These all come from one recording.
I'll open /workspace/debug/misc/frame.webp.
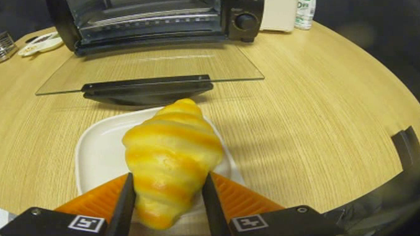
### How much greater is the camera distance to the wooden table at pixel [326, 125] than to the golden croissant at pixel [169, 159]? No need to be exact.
0.11 meters.

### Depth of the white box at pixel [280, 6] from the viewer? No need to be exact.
0.38 meters.

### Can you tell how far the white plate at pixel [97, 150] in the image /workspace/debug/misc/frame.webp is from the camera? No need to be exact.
0.19 meters.

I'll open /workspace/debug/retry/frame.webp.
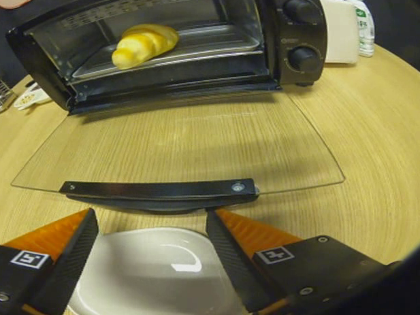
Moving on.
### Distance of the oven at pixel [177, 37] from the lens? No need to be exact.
0.27 meters.

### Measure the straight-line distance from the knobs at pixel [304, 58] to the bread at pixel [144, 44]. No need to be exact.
0.19 meters.

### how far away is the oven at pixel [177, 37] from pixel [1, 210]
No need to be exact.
0.38 meters.

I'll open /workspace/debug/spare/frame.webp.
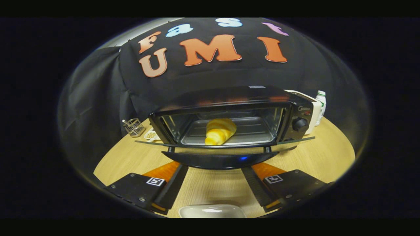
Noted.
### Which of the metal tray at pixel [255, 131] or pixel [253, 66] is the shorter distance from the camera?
The metal tray at pixel [255, 131].

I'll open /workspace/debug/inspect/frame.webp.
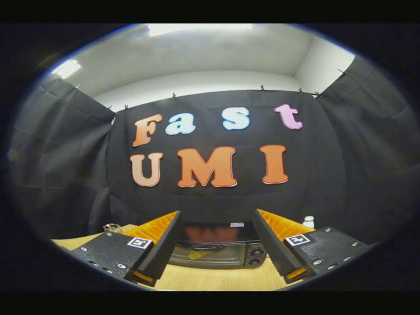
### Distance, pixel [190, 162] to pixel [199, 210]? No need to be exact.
0.37 meters.

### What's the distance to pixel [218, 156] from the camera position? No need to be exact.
0.93 meters.

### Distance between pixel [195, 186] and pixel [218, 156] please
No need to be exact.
0.27 meters.

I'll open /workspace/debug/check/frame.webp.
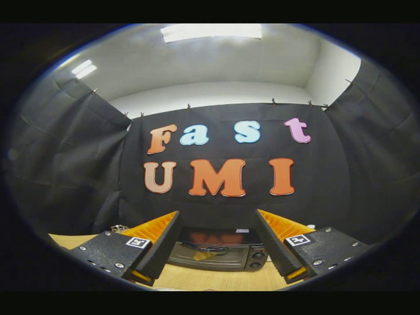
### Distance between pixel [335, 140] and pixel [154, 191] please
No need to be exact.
1.57 meters.

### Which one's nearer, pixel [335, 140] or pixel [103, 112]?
Pixel [335, 140].

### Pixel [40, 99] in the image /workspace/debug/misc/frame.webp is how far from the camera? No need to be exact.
0.25 meters.

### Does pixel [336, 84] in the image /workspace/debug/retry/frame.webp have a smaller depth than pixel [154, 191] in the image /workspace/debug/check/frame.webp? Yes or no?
Yes.

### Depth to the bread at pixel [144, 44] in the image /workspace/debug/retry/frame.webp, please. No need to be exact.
0.22 meters.

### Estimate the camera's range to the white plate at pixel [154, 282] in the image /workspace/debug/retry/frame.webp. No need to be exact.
0.14 meters.

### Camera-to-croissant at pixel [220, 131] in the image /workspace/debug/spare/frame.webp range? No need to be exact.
0.27 meters.

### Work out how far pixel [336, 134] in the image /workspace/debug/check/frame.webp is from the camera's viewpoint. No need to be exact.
0.83 meters.

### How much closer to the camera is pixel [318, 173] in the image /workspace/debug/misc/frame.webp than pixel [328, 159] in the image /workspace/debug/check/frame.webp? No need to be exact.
0.62 meters.

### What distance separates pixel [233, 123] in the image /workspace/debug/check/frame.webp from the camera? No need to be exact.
1.09 meters.

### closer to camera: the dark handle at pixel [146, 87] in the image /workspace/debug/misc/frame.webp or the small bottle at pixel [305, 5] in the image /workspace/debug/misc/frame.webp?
The dark handle.

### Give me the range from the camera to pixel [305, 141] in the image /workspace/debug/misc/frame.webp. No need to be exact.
0.22 meters.

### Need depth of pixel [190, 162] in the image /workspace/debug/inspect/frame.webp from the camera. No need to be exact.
0.96 meters.

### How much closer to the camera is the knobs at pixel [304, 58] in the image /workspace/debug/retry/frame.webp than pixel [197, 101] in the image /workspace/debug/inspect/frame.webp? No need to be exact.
0.86 meters.

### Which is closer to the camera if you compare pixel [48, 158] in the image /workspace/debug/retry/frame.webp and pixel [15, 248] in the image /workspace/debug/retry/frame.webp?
Pixel [15, 248] in the image /workspace/debug/retry/frame.webp.

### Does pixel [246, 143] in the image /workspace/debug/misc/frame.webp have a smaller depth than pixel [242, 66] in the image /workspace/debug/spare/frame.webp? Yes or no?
Yes.

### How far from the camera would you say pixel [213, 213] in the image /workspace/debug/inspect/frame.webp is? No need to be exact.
0.86 meters.

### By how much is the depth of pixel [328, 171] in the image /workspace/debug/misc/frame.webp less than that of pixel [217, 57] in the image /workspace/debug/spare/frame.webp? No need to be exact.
0.40 meters.

